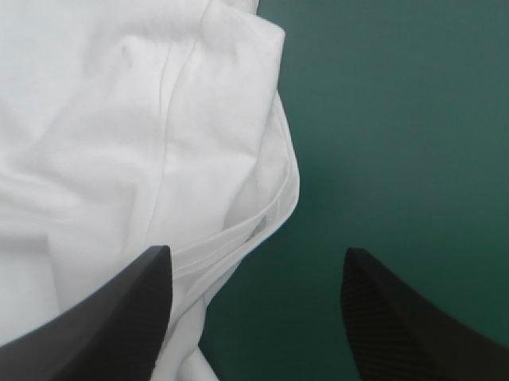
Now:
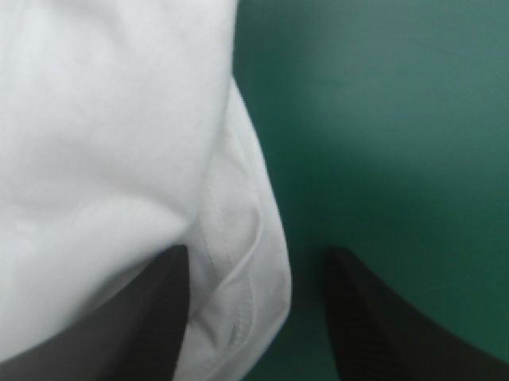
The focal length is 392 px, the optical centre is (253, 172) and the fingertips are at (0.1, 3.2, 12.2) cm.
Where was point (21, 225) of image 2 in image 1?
[169, 155]
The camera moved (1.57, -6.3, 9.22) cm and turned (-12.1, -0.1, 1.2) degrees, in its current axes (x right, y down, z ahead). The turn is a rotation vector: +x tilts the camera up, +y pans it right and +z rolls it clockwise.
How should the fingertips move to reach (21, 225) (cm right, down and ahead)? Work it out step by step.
Same point in image 1: (169, 155)
Lens distortion: small
Corrected for the turn = (169, 155) rotated by (12.1, 0.1, -1.2) degrees = (166, 72)
Shift in y = 72 - 225 = -153 px
Pixels from centre = 72 - 172 = -100 px
Depth = (focal length × move down - pixels from centre × move ahead) / shift = (392 × (-6.3) - (-100) × 9.22) / (-153) = (-2469.6 - (-922)) / (-153) = -1547.6 / (-153) = 10.1 cm
Right of the camera = (x - centre x) × depth / focal length = (21 - 253) × 10.1 / 392 = -6.0 cm
Down from the camera = (y - centre y) × depth / focal length = (225 - 172) × 10.1 / 392 = 1.4 cm
Offset = (right, down, depth) - fingertips = (-6.0, 1.4, 10.1) - (0.1, 3.2, 12.2) = (-6.1, -1.8, -2.1) cm
Between the fingers? no
